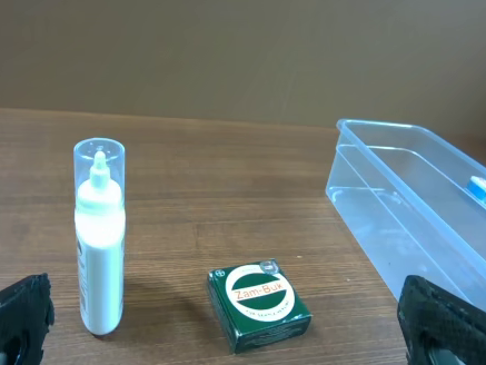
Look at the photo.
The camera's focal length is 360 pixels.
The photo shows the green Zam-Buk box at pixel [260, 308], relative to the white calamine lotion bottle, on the right.
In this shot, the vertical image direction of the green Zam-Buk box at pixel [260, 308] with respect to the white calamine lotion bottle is down.
